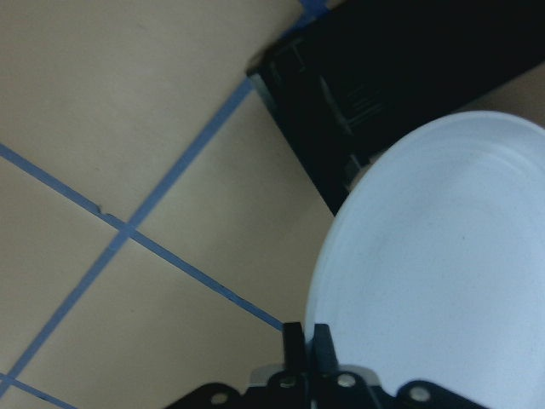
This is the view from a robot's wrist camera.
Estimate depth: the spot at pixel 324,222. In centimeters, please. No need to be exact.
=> 36 cm
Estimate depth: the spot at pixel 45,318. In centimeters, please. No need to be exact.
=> 38 cm
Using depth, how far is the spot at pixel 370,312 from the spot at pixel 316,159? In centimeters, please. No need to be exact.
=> 13 cm
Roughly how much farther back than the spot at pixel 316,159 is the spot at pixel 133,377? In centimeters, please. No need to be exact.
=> 14 cm
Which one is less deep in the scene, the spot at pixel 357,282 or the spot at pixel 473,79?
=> the spot at pixel 357,282
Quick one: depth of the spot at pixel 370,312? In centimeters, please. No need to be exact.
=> 20 cm
